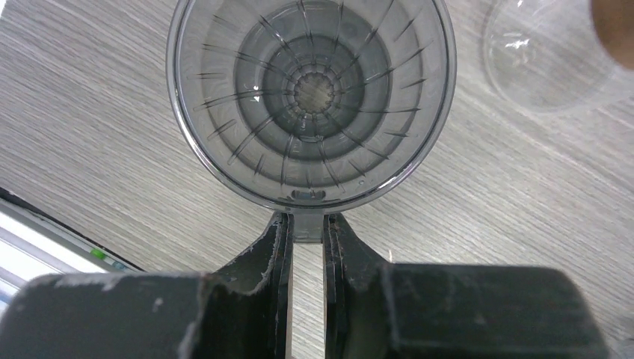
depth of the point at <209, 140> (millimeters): 131
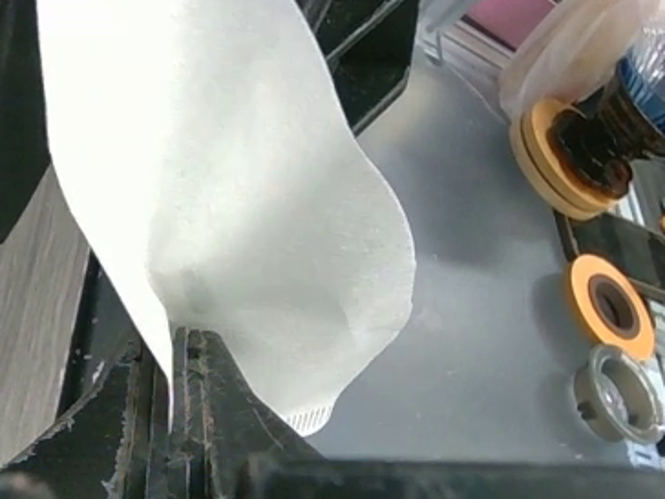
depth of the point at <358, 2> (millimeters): 167
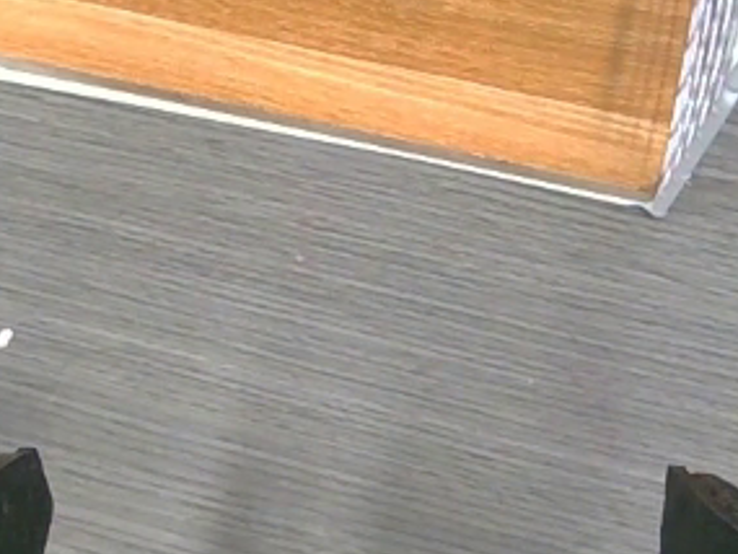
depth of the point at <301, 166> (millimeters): 313
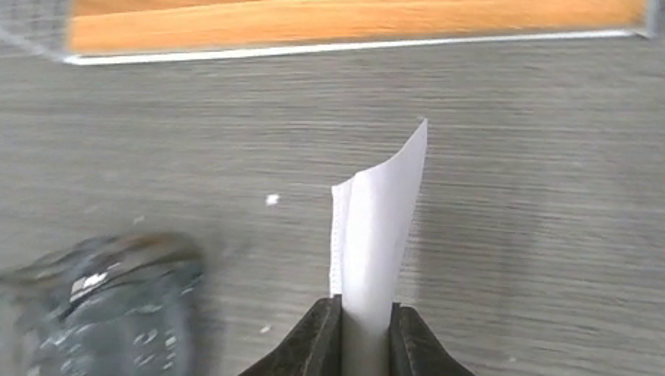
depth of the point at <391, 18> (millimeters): 282
